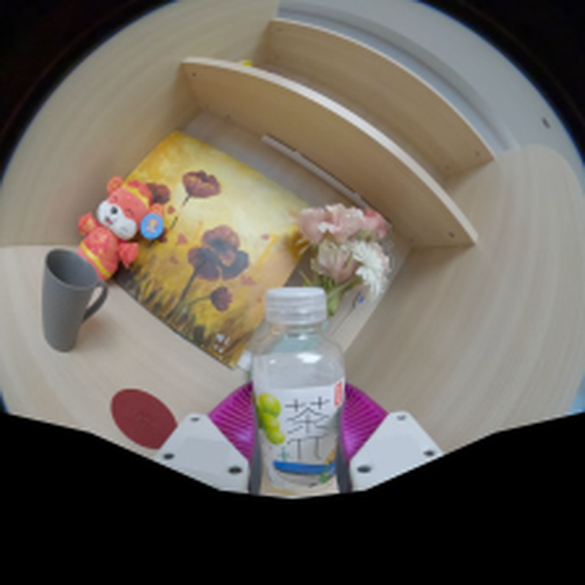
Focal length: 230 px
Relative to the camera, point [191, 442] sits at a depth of 2.9 inches.
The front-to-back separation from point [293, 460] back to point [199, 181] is 13.6 inches.
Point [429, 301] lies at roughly 15.7 inches from the camera.
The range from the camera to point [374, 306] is 23.2 inches.
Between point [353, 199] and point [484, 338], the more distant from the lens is point [353, 199].
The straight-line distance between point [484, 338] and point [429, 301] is 6.9 inches.
